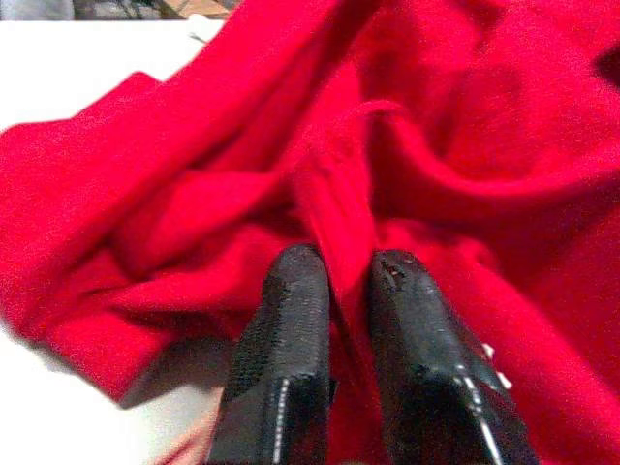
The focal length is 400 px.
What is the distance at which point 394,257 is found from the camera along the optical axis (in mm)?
82

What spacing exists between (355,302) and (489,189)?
0.050 metres

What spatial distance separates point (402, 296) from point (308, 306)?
0.017 meters

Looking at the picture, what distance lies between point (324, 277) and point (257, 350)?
0.86 inches

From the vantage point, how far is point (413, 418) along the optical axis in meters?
0.060

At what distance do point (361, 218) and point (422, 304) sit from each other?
0.029 m

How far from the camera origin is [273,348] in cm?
6.0

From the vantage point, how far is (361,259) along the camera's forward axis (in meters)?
0.087

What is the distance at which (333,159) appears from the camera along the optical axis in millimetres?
92

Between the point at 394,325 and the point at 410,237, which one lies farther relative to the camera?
the point at 410,237

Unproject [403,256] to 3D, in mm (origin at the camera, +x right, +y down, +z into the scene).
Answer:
(18, 5, 82)

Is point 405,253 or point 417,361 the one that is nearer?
point 417,361

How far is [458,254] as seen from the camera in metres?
0.110

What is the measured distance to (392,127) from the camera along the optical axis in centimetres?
10.4

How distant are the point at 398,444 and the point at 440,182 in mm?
67

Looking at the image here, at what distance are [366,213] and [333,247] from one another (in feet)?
0.042

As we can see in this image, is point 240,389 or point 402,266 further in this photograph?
point 402,266

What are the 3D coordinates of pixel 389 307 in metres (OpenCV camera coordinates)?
(0.014, 0.013, 0.071)

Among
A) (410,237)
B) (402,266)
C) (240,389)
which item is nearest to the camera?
(240,389)

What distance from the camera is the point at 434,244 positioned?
11.4cm

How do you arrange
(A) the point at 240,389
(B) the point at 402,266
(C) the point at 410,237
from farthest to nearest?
(C) the point at 410,237
(B) the point at 402,266
(A) the point at 240,389

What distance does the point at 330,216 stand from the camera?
8.9 cm

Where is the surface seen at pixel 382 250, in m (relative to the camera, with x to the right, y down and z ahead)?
(0.015, 0.003, 0.085)
